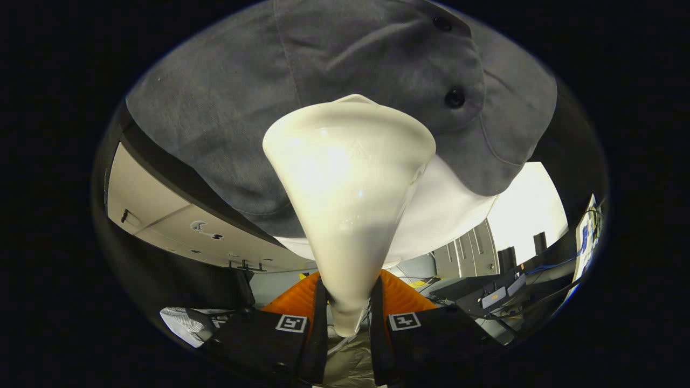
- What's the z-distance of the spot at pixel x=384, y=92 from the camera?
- Around 9.4 centimetres
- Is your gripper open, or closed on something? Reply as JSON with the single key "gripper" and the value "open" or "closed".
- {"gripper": "closed"}
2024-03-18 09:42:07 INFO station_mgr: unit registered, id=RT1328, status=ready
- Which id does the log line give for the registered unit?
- The registered unit's id is RT1328.
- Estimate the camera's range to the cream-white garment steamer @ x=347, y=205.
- Around 8.6 centimetres
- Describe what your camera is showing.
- A fisheye view shows a glossy white tapered object between two orange and black gripper fingers, with dark grey buttoned fabric behind it and a room in the background.
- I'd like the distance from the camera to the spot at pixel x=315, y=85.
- Around 8.4 centimetres
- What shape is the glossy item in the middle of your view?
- It is roughly cone-shaped, wide and rounded at the top and narrowing towards the bottom.
